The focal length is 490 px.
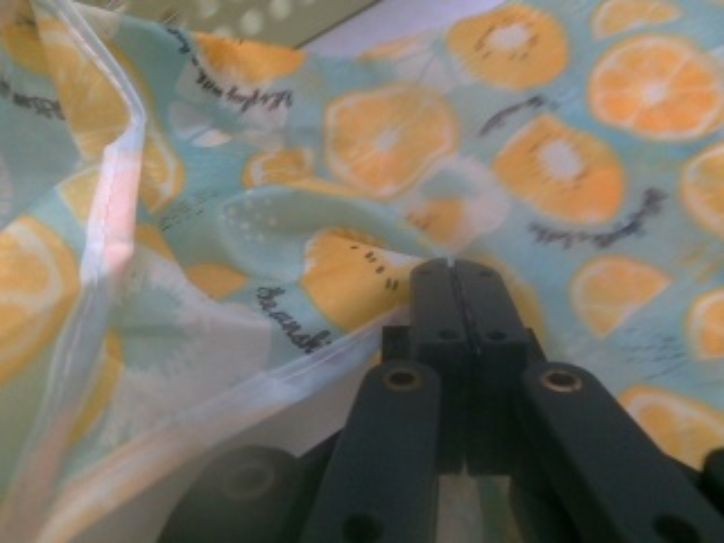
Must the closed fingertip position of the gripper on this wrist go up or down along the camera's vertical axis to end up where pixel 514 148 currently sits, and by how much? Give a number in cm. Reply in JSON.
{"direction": "up", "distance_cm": 4.8}

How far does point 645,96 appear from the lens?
0.16 metres

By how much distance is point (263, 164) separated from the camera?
171 mm

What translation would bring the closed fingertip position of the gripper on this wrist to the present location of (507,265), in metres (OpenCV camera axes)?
(0.022, -0.008, 0.023)

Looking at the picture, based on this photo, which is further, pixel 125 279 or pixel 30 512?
pixel 125 279

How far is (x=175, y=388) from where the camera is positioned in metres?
0.12

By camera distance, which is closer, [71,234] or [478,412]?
[478,412]

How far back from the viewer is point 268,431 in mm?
111

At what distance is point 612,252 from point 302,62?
5.07 inches

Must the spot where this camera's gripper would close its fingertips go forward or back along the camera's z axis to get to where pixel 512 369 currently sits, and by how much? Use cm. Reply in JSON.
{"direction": "back", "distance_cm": 3.4}

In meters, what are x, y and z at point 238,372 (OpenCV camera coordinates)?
(-0.028, 0.024, 0.118)

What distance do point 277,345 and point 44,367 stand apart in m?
0.06

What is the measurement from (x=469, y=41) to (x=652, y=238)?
0.331 ft

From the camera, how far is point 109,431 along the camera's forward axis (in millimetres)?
114

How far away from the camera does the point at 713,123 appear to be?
15.0cm

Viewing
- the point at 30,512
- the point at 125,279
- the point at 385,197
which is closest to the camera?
the point at 30,512

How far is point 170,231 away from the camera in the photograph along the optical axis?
0.488 feet

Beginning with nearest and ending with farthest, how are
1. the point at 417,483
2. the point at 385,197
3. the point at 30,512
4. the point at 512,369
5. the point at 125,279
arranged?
the point at 417,483 → the point at 512,369 → the point at 30,512 → the point at 125,279 → the point at 385,197

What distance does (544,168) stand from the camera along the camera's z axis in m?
0.15

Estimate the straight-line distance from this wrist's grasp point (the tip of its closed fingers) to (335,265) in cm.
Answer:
3.4

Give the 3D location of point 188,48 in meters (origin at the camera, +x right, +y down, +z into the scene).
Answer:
(-0.062, -0.080, 0.182)

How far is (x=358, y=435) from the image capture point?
2.39 inches

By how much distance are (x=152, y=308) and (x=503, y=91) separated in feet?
0.43

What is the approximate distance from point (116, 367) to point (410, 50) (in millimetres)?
145

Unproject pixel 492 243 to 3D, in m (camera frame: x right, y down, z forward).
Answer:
(0.038, -0.008, 0.140)

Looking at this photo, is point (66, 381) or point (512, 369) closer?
point (512, 369)

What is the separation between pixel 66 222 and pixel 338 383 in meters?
0.10
